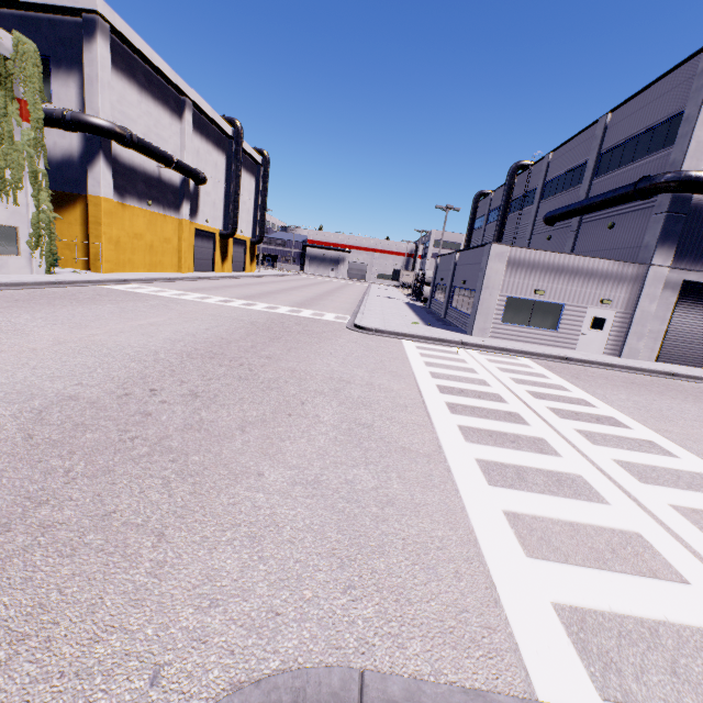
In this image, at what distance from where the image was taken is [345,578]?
3.46 meters

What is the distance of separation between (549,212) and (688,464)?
83.8ft

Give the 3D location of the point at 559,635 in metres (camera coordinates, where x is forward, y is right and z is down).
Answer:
(3.18, 1.89, 2.57)

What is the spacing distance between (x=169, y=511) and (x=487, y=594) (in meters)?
3.51

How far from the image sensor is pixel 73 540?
345 cm

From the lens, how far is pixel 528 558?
4.05m

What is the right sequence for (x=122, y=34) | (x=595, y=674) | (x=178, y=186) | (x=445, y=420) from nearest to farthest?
1. (x=595, y=674)
2. (x=445, y=420)
3. (x=122, y=34)
4. (x=178, y=186)

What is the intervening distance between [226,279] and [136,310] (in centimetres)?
2345

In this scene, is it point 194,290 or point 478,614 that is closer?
point 478,614

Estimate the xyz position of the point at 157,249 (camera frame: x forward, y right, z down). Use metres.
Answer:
(30.25, -16.68, -8.74)

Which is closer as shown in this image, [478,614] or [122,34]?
[478,614]

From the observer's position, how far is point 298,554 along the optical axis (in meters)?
3.67

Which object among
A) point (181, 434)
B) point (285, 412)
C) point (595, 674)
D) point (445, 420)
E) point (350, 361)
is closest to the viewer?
point (595, 674)

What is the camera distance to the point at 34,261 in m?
19.0

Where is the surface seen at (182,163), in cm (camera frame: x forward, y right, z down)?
(2948, -1414, -1580)

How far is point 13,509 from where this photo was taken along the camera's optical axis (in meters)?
3.73

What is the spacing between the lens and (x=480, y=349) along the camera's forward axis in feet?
54.5

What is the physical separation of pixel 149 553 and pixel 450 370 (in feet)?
33.9

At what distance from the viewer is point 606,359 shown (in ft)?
57.9

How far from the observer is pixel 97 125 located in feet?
70.0

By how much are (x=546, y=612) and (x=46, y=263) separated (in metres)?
26.0

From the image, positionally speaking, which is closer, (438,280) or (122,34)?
(122,34)

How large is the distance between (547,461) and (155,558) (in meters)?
6.31
